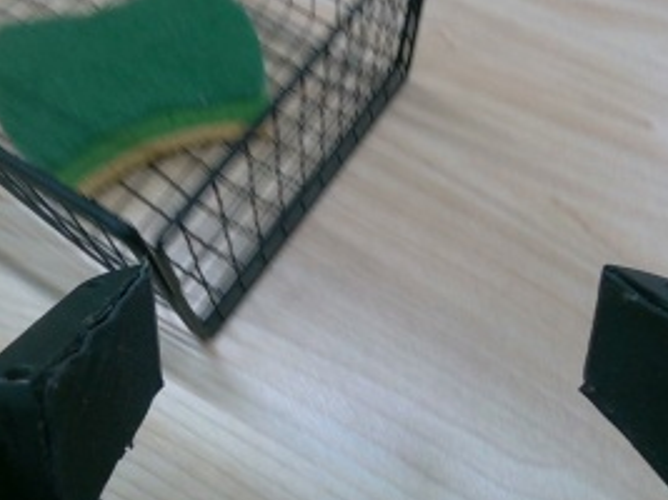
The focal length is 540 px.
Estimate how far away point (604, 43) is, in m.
0.250
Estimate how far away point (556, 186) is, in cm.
21.6
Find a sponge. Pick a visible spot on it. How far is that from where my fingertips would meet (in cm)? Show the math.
Where the fingertips would meet: at (369, 298), depth ≈ 11.2 cm
Sponge: at (126, 83), depth ≈ 19.8 cm
Forward = object depth - fingertip depth = 19.8 - 11.2 = 8.6 cm
Right of the fingertips ≈ -8.2 cm
Down from the fingertips ≈ -7.3 cm
Distance = √(forward² + right² + down²) = √(8.6² + (-8.2)² + (-7.3)²) = 13.9 cm
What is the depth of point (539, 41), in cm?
24.9
